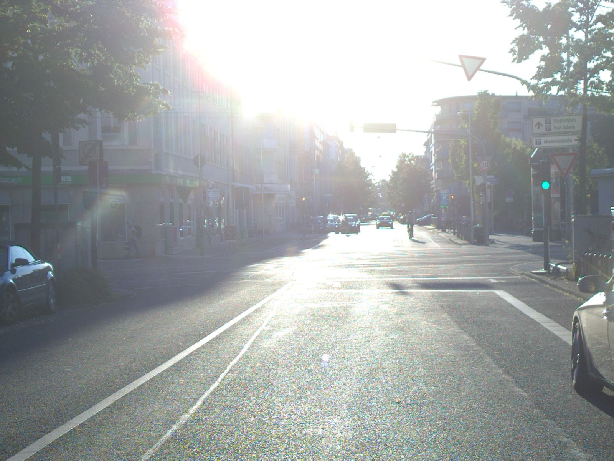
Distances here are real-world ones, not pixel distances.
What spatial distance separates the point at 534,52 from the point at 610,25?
7.03ft

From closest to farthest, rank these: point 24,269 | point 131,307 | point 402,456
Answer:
point 402,456 < point 24,269 < point 131,307

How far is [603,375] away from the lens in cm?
1107

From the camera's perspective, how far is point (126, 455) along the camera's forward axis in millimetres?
8436

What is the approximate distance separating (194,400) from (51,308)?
1316cm

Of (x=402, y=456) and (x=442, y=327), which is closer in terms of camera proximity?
(x=402, y=456)

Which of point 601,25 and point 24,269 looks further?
point 601,25

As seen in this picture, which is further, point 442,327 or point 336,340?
point 442,327

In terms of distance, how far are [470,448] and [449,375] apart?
3907 mm

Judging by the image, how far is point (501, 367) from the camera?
13.6 meters

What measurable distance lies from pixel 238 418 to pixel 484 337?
25.2 ft

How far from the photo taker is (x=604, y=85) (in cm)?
3077

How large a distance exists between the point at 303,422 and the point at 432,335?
764 cm

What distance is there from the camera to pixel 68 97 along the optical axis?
27.3 metres

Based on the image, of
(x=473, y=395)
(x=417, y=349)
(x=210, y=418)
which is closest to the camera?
(x=210, y=418)

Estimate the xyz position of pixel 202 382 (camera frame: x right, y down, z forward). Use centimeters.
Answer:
(-98, 141, 1232)

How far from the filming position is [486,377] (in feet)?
41.4

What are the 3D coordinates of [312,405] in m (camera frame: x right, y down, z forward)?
(0.05, 1.41, 10.70)

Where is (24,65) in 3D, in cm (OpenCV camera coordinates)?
(-584, -338, 2725)

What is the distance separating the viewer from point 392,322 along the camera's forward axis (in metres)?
19.4

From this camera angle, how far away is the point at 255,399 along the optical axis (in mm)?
10986

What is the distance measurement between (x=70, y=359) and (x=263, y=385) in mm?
3932

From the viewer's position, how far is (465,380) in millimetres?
12361
